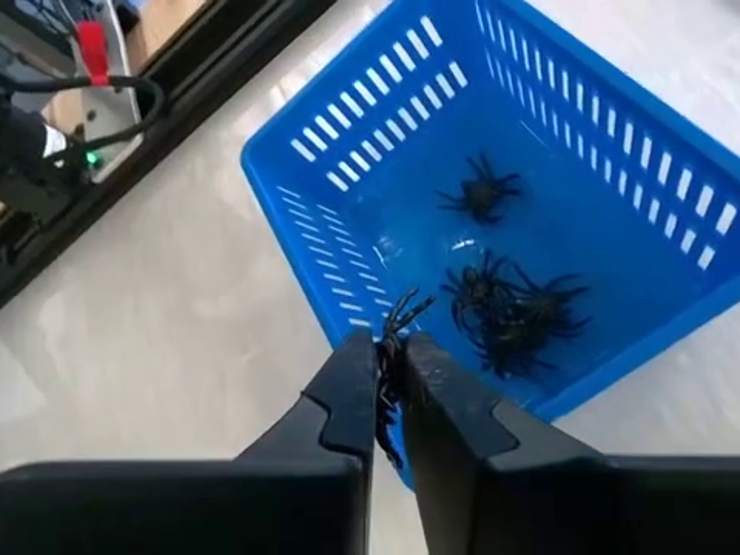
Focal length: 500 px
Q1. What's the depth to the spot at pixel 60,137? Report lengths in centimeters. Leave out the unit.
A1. 32.6

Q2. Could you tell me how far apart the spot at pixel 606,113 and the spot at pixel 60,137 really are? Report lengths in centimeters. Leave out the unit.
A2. 33.0

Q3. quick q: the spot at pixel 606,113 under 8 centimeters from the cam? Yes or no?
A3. no

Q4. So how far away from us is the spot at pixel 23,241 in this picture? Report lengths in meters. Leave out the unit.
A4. 0.364

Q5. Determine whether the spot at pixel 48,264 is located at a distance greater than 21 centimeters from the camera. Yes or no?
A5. yes

